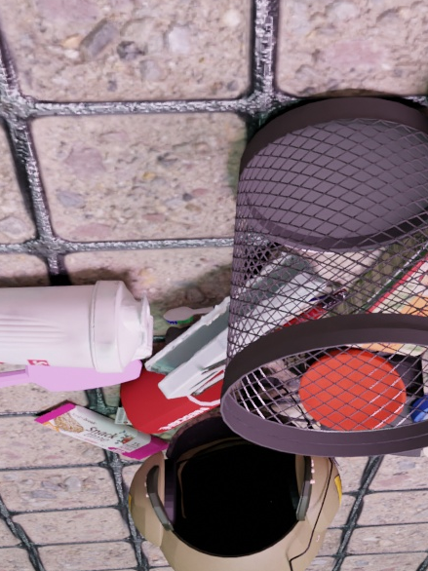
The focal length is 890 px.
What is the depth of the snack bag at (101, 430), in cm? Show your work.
Opposite edges: (48, 411), (154, 453)
True size across the line of sight ≈ 15.7 cm
Size in pixels = √((154 − 48)² + (453 − 411)²) = 114 px
Depth = focal length × true size / size in pixels = 890 × 15.7 / 114 = 122.6 cm
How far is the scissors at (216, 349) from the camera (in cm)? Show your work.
Opposite edges: (171, 396), (322, 300)
True size across the line of sight ≈ 19.3 cm
Size in pixels = √((322 − 171)² + (396 − 300)²) = 179 px
Depth = focal length × true size / size in pixels = 890 × 19.3 / 179 = 96.0 cm
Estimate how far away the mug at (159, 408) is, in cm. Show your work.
Opposite edges: (120, 390), (219, 405)
True size across the line of sight ≈ 11.9 cm
Size in pixels = √((219 − 120)² + (405 − 390)²) = 100 px
Depth = focal length × true size / size in pixels = 890 × 11.9 / 100 = 105.9 cm
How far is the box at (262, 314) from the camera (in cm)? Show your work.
Opposite edges: (158, 387), (312, 267)
True size across the line of sight ≈ 20.1 cm
Size in pixels = √((312 − 158)² + (387 − 267)²) = 195 px
Depth = focal length × true size / size in pixels = 890 × 20.1 / 195 = 91.7 cm
